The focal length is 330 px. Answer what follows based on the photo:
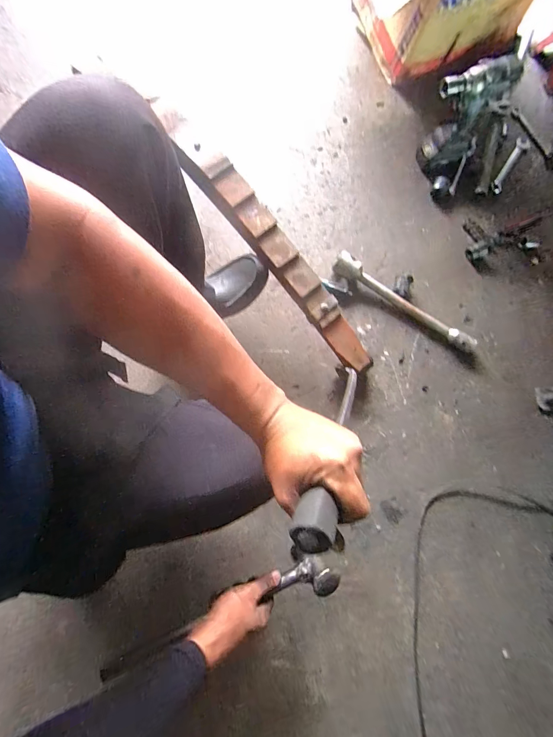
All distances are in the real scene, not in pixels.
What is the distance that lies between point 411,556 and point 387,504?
0.119 meters

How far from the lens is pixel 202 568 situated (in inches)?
27.81

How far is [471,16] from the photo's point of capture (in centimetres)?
90.9

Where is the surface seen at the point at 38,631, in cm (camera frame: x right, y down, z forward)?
(-52.1, 57.7, 73.4)

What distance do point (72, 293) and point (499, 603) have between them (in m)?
0.951

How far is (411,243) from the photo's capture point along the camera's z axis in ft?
2.969

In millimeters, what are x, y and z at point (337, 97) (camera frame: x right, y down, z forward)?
(187, -833, 1030)

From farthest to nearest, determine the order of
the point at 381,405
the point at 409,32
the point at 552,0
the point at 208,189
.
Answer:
1. the point at 552,0
2. the point at 409,32
3. the point at 381,405
4. the point at 208,189

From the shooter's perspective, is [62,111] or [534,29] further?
[534,29]

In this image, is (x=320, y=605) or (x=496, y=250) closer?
(x=320, y=605)

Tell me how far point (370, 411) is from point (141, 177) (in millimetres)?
653

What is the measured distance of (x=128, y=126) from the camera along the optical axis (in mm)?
306

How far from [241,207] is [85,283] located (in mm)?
513

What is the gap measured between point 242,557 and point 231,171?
2.663ft

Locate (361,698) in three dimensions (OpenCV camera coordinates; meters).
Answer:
(0.169, 0.657, 0.667)

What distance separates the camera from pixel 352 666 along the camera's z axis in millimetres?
674

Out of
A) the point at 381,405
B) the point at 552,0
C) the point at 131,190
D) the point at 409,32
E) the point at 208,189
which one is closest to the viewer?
the point at 131,190

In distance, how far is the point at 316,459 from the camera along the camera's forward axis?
11.84 inches

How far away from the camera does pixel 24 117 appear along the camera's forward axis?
29.1cm

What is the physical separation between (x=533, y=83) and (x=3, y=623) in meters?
2.136

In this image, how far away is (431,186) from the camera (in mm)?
938

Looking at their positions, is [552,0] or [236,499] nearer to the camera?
[236,499]

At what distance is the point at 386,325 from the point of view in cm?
85.9
